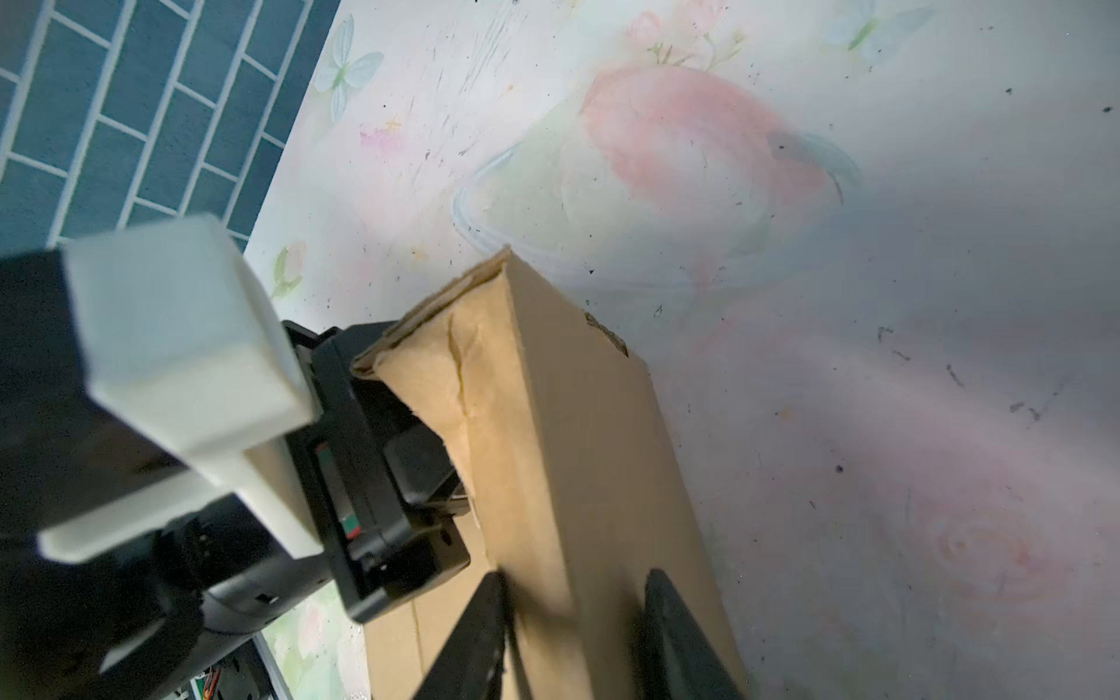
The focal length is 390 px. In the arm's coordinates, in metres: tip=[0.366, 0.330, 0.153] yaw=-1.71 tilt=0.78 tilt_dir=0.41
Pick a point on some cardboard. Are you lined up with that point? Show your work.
Cardboard: at (585, 535)
Going straight down, the gripper lands at: (565, 592)
Error right in the image ≈ 0.009 m
Error up in the image ≈ 0.014 m
Image right, in the arm's axes = (cos(yaw), sin(yaw)) = (cos(-1.71), sin(-1.71)) = (-0.139, -0.990)
Image up, in the arm's axes = (-sin(yaw), cos(yaw)) = (0.990, -0.139)
Move = error right × image right + error up × image up = 0.009 × (-0.139, -0.990) + 0.014 × (0.990, -0.139) = (0.013, -0.011) m
New position = tip + move = (0.366, 0.330) + (0.013, -0.011) = (0.379, 0.319) m
Length of the move = √(0.013² + (-0.011)²) = 0.017 m
Lined up (within 0.02 m)? 0.017 < 0.02, so yes
